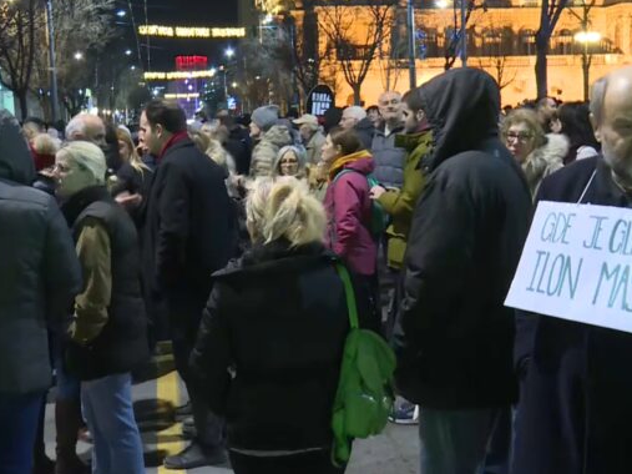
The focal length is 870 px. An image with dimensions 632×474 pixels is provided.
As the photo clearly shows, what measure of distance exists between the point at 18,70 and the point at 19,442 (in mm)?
29823

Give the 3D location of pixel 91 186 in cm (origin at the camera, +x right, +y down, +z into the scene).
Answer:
(-119, -27, 466)

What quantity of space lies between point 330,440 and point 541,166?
2.81 meters

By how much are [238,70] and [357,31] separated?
27004 millimetres

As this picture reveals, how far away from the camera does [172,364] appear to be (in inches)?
333

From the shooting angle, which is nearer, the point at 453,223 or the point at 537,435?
the point at 537,435

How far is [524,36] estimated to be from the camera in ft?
235

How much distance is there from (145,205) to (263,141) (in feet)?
6.66

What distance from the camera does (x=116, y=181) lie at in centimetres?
647

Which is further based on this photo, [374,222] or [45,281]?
[374,222]

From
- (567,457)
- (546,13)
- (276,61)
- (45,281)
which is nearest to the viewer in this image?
(567,457)

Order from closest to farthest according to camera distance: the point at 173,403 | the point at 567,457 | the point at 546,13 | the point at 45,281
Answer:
the point at 567,457
the point at 45,281
the point at 173,403
the point at 546,13

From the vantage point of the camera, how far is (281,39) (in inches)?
2366

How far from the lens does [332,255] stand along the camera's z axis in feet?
11.3

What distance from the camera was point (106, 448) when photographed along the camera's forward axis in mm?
4594

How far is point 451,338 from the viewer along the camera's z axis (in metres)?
3.48

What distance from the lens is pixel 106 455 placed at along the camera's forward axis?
4.62 meters

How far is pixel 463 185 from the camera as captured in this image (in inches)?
134

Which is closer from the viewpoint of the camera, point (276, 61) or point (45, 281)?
point (45, 281)

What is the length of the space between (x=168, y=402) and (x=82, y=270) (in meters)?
3.00

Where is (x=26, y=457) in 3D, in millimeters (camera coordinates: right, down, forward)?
(-1326, 1009, 4031)

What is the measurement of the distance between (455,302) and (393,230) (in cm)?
278

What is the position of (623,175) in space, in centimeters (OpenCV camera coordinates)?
(94, -19, 263)
